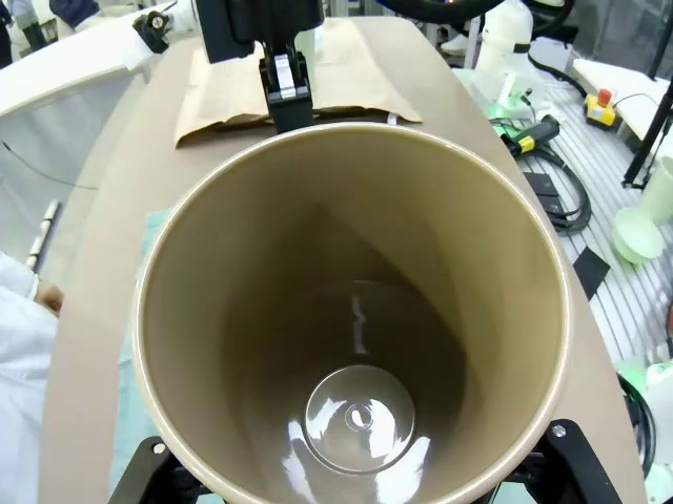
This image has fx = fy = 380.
| the spot at (19, 231) camera range | 62.3 in |
| estimated 3D distance, the spot at (519, 138) to the spot at (536, 172) | 3.0 in |
| distance camera to the spot at (413, 315) | 6.1 in |
